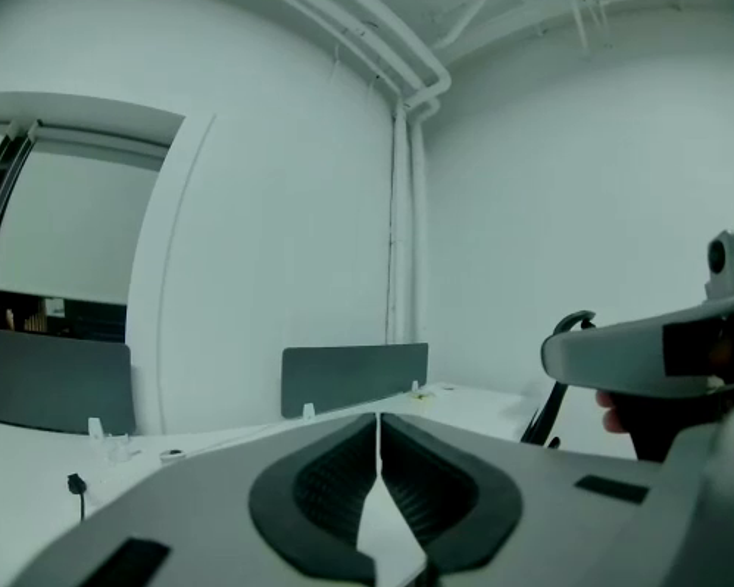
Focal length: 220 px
**Question:** How far away does the spot at (508,439) sit from the point where this was shot?
**Answer:** It's roughly 52.1cm from the lens.

**Question:** Would you say the spot at (283,377) lies more than 94cm from where the camera is? Reply YES or NO.
**Answer:** NO

**Question:** What's the camera depth reading for the spot at (244,344)?
**Answer:** 69.4cm, roughly.

**Question:** Depth ordering question: the spot at (492,199) in front of the spot at (297,322) relative to the camera? Reply YES or NO.
**Answer:** NO

**Question:** is the spot at (259,264) behind the spot at (481,337) depth-wise
Reply YES or NO.
**Answer:** NO

**Question:** I want to know how far the spot at (283,377) is from the spot at (492,199).
**Answer:** Close to 144.8cm.

**Question:** Please give distance of the spot at (259,264) from the spot at (508,439).
**Answer:** Somewhere around 100.7cm.

